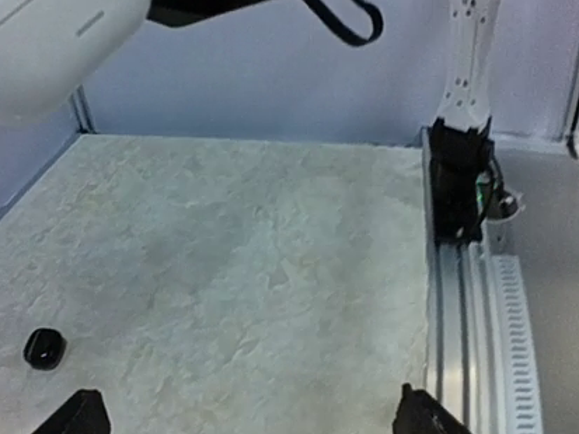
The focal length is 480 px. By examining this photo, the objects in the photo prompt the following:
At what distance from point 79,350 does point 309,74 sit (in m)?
0.604

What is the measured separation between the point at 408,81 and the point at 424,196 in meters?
0.230

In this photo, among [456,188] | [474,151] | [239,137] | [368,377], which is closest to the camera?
[368,377]

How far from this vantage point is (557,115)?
31.29 inches

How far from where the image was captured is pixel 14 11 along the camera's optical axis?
0.275ft

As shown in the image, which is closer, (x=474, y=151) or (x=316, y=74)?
(x=474, y=151)

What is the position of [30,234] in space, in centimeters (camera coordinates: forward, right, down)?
(69.9, -42.1, 3.6)

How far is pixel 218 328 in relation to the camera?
55.6 cm

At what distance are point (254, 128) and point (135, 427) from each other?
63.6cm

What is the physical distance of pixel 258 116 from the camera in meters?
0.918

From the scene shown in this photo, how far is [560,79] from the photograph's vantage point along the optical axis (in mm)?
748

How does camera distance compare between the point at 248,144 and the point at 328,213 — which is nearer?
the point at 328,213

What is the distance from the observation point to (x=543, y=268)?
588 millimetres

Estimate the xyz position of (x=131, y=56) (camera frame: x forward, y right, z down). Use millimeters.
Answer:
(888, -319, -322)

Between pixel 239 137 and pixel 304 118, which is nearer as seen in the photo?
pixel 304 118

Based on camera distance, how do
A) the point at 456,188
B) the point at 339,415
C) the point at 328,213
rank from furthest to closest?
the point at 328,213, the point at 456,188, the point at 339,415

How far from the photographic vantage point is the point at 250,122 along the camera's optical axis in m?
0.932

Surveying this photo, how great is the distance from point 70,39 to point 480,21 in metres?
0.502

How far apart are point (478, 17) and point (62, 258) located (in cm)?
64.9

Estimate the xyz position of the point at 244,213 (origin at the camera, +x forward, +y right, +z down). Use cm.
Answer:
(71.6, -6.7, -0.5)

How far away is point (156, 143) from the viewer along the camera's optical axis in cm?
89.5

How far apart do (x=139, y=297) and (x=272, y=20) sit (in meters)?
0.521

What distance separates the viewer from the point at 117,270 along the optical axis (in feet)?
2.082
